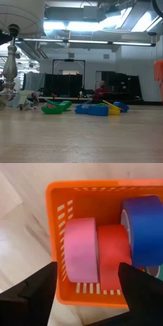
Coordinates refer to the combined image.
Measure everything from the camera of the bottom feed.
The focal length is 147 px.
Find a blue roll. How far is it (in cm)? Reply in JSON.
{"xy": [145, 228], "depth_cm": 9.9}
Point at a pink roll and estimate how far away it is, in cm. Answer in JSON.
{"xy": [80, 249], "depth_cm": 10.5}
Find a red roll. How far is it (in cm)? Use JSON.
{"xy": [112, 255], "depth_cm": 11.0}
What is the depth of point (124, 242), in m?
0.110
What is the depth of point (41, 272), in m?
0.087
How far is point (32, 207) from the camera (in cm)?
16.1
